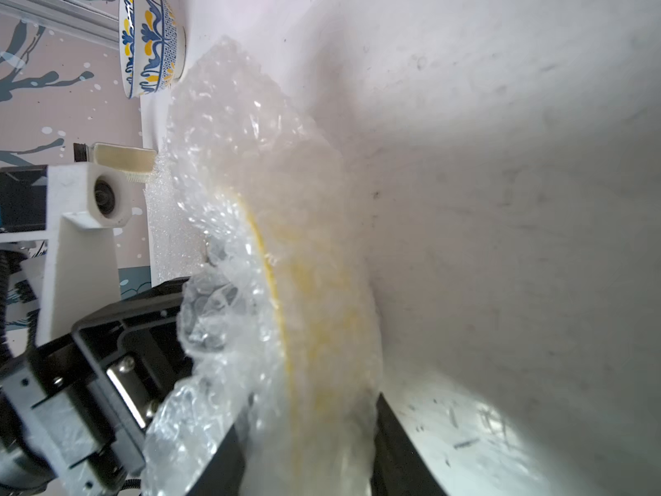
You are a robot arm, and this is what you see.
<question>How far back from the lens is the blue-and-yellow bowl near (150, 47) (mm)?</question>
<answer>271 mm</answer>
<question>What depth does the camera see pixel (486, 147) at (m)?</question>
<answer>0.092 m</answer>
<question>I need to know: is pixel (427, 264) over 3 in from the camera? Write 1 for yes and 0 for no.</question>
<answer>1</answer>
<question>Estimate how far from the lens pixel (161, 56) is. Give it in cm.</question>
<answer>28.3 cm</answer>
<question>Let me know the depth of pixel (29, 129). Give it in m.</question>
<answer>0.476 m</answer>
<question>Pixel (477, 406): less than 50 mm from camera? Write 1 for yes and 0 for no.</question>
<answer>0</answer>
